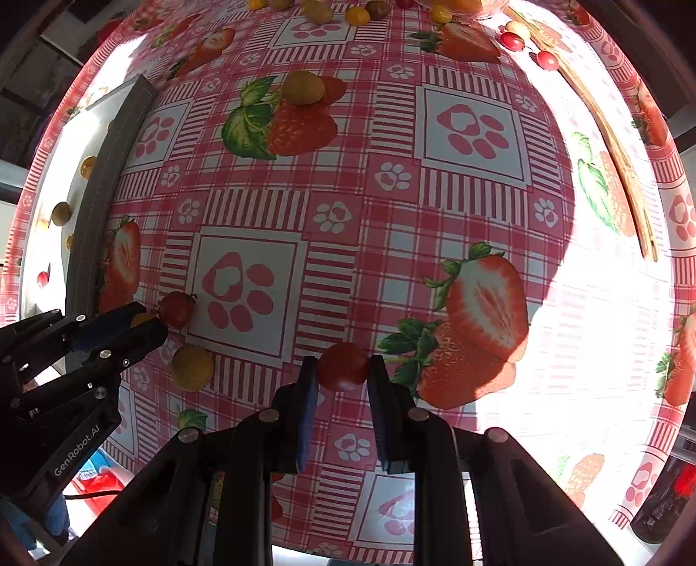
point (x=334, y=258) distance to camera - 0.136 meters.
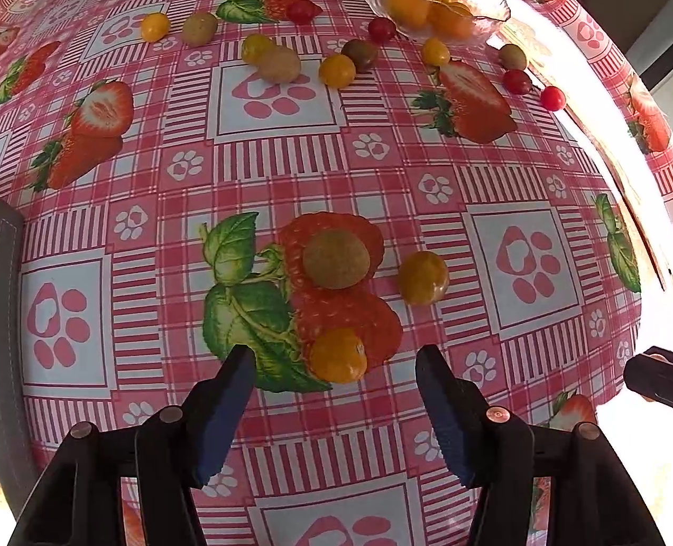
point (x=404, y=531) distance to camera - 0.115 meters.
